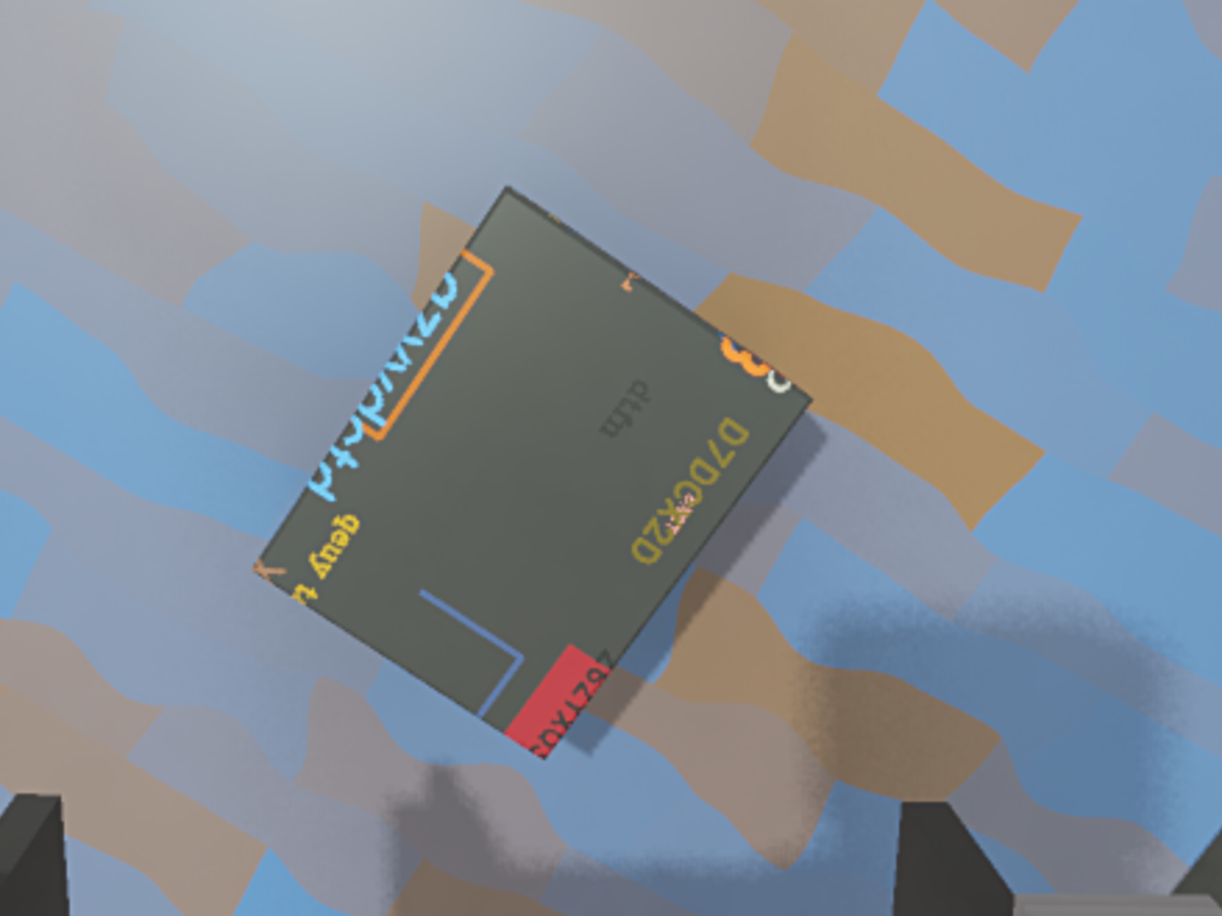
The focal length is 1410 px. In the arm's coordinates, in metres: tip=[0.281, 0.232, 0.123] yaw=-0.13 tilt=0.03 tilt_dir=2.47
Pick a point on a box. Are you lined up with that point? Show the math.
Box: at (530, 474)
Going straight down, the gripper lands at: (498, 560)
Offset right in the image: about 0.005 m
Offset up in the image: about 0.015 m
Image right, in the arm's axes = (cos(yaw), sin(yaw)) = (cos(-0.13), sin(-0.13)) = (0.992, -0.130)
Image up, in the arm's axes = (-sin(yaw), cos(yaw)) = (0.130, 0.992)
Move = offset right * image right + offset up * image up = 0.005 * (0.992, -0.130) + 0.015 * (0.130, 0.992) = (0.007, 0.014) m
Target = tip + move = (0.281, 0.232) + (0.007, 0.014) = (0.288, 0.246) m
Distance to move = sqrt(0.007^2 + 0.014^2) = 0.016 m
Lined up (within 0.02 m)? 0.016 < 0.02, so yes
